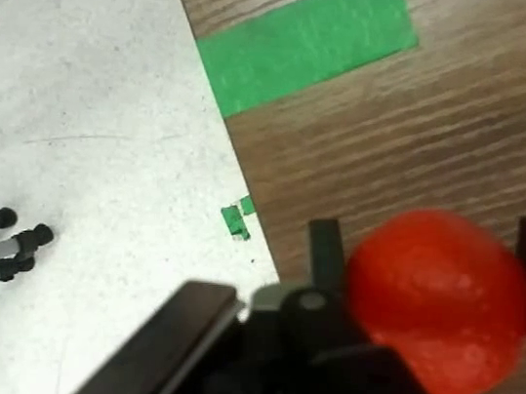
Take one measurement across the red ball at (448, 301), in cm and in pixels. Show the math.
Real span ≈ 4.1 cm
Edge pixels: (376, 228), (514, 368)
Span in pixels = √((514 - 376)² + (368 - 228)²) = 197 px
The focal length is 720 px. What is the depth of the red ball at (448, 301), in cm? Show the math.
Depth = focal length · real span / span in pixels = 720 · 4.1 / 197 = 15.0 cm
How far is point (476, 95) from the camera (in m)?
0.19
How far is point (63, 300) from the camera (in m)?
0.93
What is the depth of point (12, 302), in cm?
94.8
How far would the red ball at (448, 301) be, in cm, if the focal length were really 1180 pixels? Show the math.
Depth = focal length · real span / span in pixels = 1180 · 4.1 / 197 = 24.6 cm
